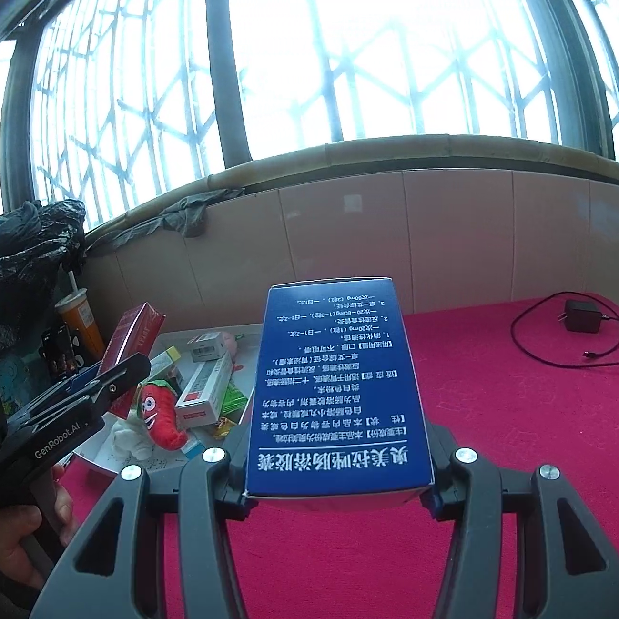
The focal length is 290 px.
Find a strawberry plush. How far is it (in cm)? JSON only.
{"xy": [160, 414], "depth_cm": 25.8}
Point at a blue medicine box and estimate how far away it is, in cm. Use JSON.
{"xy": [339, 390], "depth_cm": 8.3}
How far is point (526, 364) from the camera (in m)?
0.34
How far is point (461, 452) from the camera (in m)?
0.07
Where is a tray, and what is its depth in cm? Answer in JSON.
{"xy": [105, 457], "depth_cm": 28.3}
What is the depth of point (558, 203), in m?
0.40
